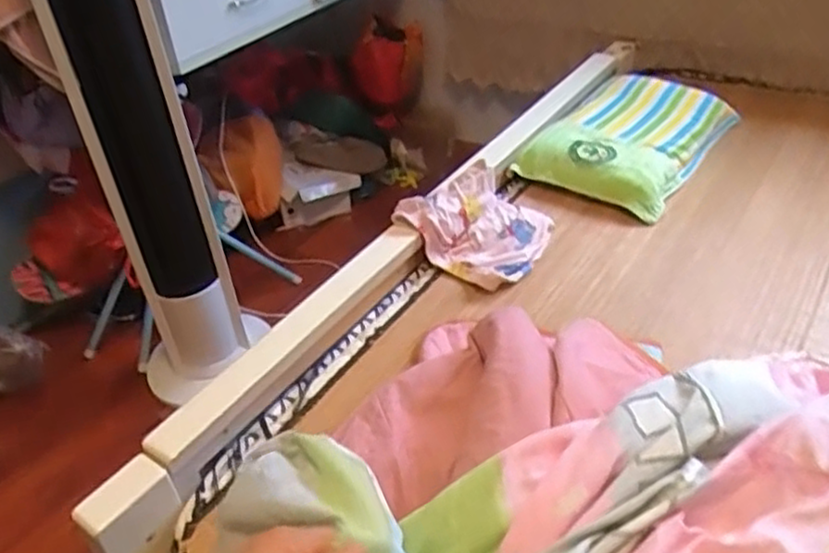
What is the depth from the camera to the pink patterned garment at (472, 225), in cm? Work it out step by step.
Edge pixels: (413, 196), (514, 283)
True size across the view ≈ 21.1 cm
Size in pixels = √((514 − 413)² + (283 − 196)²) = 133 px
Focal length ≈ 710 px
Depth = focal length × true size ÷ size in pixels = 710 × 21.1 ÷ 133 = 112.6 cm
